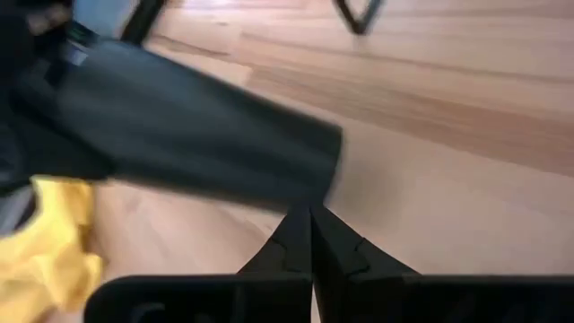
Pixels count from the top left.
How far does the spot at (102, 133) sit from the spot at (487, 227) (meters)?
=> 0.196
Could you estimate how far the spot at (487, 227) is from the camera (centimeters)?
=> 15.0
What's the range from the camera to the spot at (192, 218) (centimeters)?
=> 28.1
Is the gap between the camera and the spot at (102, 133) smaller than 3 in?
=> nope
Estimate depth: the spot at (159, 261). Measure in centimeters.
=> 28.9
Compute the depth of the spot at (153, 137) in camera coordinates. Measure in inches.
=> 5.2
